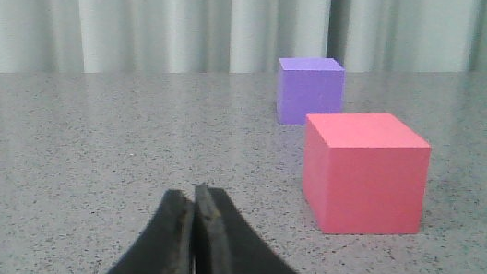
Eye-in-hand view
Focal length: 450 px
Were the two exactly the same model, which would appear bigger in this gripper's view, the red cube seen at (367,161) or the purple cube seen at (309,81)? the red cube
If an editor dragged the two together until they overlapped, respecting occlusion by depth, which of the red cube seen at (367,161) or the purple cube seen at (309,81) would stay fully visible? the red cube
